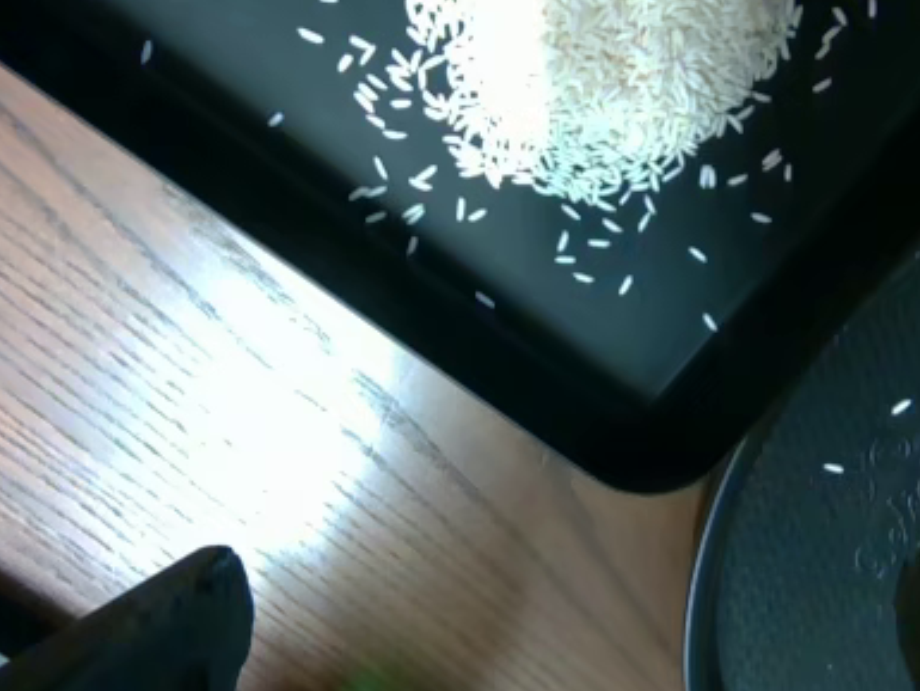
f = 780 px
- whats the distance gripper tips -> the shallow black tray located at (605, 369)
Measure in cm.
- 15.5 centimetres
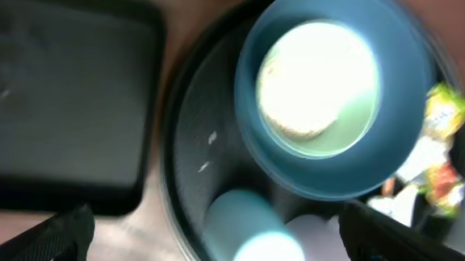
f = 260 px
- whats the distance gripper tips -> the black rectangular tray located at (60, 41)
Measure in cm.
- 22.6 centimetres
